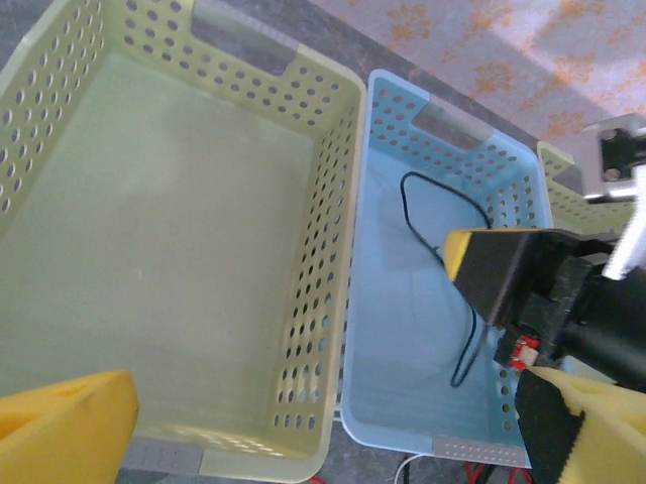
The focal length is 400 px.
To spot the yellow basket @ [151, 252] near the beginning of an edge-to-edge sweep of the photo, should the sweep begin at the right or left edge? left
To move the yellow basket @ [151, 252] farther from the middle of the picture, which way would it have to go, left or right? left
